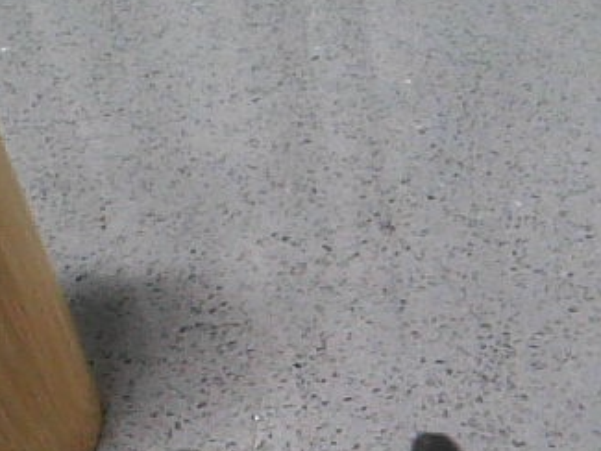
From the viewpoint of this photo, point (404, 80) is 42.5 centimeters away.
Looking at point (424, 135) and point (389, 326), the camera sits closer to point (389, 326).
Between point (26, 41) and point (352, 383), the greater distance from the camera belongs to point (26, 41).
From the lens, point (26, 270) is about 23.4 centimeters away.
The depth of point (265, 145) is 39.9 centimeters.
